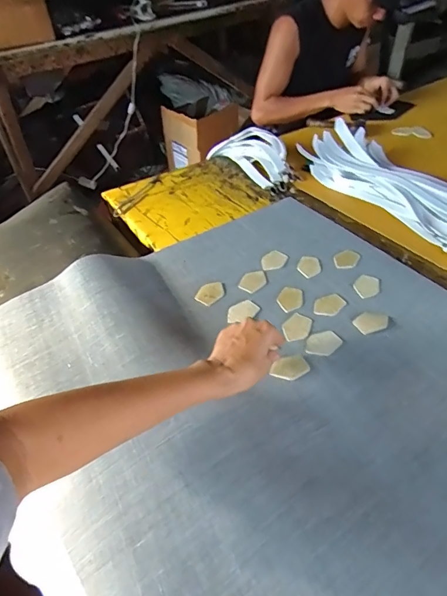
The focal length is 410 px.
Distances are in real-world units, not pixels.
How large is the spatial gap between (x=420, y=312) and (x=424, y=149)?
649 millimetres

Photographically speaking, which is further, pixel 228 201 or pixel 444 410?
pixel 228 201

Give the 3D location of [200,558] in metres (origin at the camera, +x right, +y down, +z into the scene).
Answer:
(-0.022, 0.252, 0.400)

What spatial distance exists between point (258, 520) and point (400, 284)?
45.7cm

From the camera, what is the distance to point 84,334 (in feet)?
1.91

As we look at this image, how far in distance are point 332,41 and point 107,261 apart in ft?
3.77

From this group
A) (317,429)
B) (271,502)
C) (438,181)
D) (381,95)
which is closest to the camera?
(271,502)

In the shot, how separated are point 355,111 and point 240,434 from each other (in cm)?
116.8

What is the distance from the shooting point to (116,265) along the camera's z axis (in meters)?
0.69

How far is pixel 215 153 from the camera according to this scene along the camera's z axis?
3.544ft

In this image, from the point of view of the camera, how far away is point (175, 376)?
0.41 meters

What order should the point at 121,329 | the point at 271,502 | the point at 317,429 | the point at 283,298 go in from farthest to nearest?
1. the point at 283,298
2. the point at 121,329
3. the point at 317,429
4. the point at 271,502

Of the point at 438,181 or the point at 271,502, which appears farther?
the point at 438,181

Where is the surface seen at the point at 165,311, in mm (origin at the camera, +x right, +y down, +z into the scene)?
(-87, 21, 614)

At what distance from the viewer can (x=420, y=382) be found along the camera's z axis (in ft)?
1.80

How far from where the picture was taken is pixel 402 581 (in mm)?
387

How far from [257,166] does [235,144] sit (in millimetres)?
103

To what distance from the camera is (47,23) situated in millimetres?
2117

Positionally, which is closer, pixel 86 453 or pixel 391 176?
pixel 86 453

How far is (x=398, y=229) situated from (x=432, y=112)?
28.11 inches

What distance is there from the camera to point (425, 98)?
1375 mm

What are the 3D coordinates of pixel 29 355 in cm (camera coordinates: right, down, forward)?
(-27.3, 8.1, 58.1)

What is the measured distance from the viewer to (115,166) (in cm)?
274.4
